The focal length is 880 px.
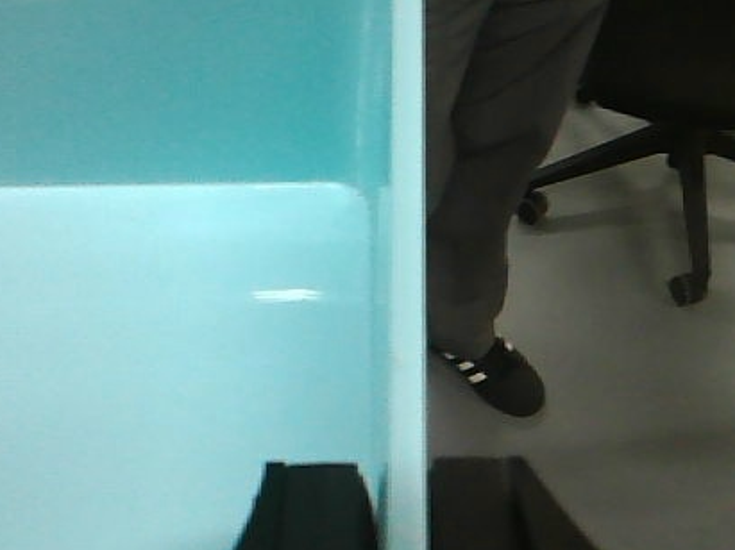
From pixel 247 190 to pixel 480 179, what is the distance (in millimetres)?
953

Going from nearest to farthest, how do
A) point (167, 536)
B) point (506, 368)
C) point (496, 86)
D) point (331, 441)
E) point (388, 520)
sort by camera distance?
1. point (388, 520)
2. point (167, 536)
3. point (331, 441)
4. point (496, 86)
5. point (506, 368)

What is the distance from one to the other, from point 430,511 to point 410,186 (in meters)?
0.050

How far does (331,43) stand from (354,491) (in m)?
0.140

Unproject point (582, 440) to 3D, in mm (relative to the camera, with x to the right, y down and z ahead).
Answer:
(307, 237, 1260)

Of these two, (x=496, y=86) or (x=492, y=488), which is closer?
(x=492, y=488)

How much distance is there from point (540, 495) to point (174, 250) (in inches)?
5.90

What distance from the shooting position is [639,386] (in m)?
1.309

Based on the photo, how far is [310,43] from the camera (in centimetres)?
21.1

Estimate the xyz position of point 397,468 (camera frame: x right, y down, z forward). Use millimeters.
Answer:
(4, 24, 108)

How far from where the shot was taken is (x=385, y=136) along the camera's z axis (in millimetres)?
141

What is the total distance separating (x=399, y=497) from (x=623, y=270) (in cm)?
140.9

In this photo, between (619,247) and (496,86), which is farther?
(619,247)

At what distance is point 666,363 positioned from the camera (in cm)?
133.0

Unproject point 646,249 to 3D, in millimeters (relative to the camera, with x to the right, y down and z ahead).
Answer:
(467, -43, 1474)

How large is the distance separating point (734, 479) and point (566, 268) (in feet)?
1.386

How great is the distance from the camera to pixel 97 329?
0.749 ft

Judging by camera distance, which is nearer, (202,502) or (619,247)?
(202,502)

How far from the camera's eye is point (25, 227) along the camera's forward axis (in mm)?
237

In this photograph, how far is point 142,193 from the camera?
0.235 m

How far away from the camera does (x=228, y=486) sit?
22.5 cm

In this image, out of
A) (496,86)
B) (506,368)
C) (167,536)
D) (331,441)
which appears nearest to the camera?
(167,536)

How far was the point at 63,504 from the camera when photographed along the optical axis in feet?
0.680
